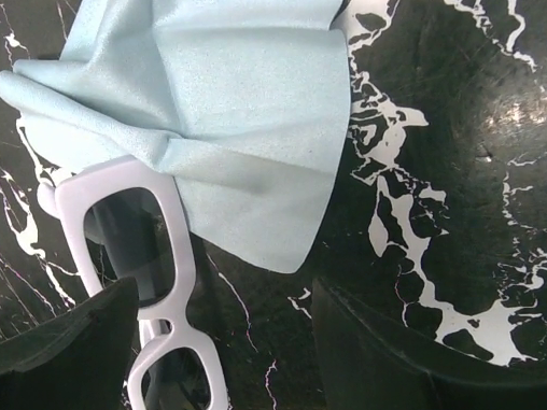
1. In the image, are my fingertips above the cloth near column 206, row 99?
No.
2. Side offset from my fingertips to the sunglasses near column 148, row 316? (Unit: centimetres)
Looks like 3.2 centimetres left.
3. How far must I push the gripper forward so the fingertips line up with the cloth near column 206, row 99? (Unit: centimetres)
Close to 4.8 centimetres.
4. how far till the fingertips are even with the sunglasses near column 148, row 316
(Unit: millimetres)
Around 6 millimetres forward.
